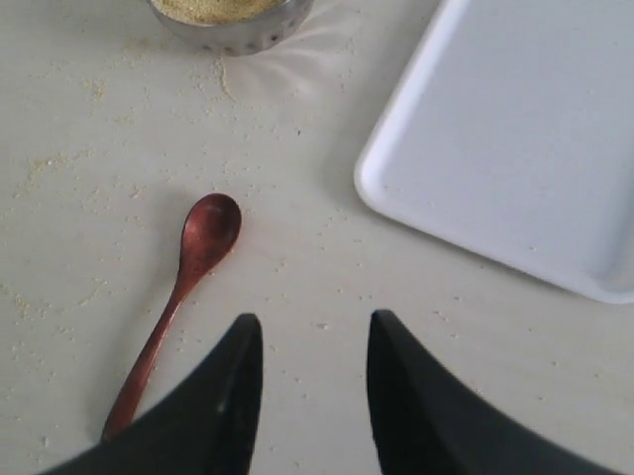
**What lateral direction in this image must the tray near (498, 150) travel to become aligned with the gripper?**
Left

**Is the bowl near (259, 34) to the right of the tray near (498, 150) or to the left of it, in the image?**
Left

**Is 50 centimetres forward too short, in the sense that the gripper's fingertips would stop short of the tray near (498, 150)? Answer yes or no.**
No

**Is 10 centimetres of forward travel too little to carry the fingertips to the point where they line up with the bowl near (259, 34)? Answer yes or no.**
Yes

